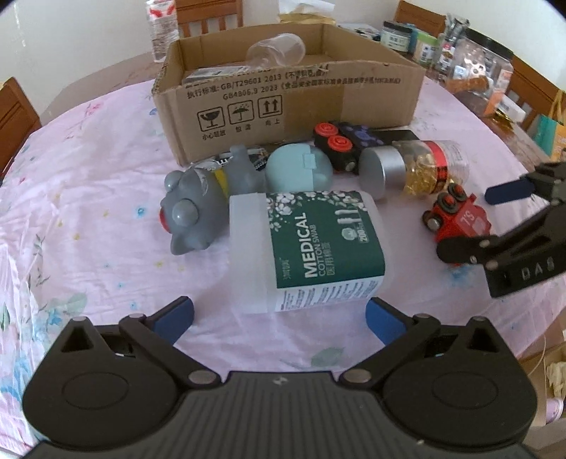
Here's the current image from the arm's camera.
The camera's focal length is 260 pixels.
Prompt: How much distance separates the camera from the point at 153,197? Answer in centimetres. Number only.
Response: 20

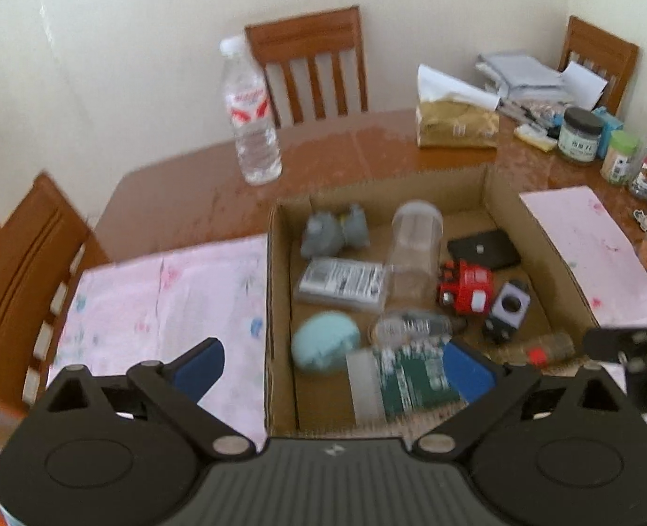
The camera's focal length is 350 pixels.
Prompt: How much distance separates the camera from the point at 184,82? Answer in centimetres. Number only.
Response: 107

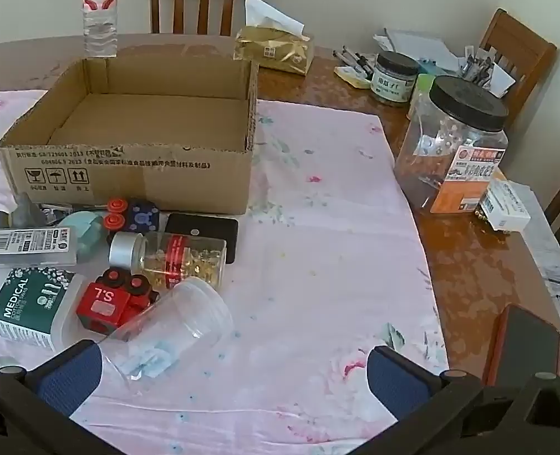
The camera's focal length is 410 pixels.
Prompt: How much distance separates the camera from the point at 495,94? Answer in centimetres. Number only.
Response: 123

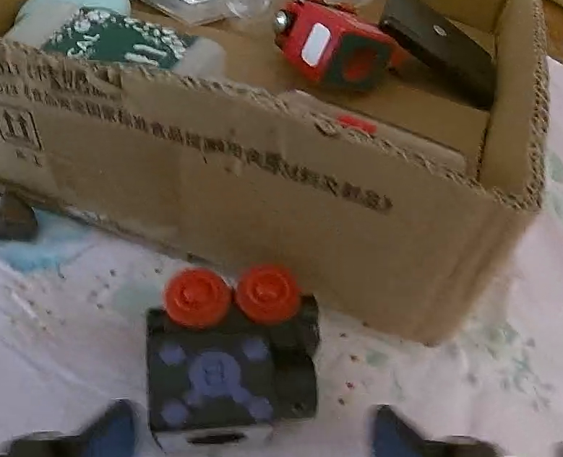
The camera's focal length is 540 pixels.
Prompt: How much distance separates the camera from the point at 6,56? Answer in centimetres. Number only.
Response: 14

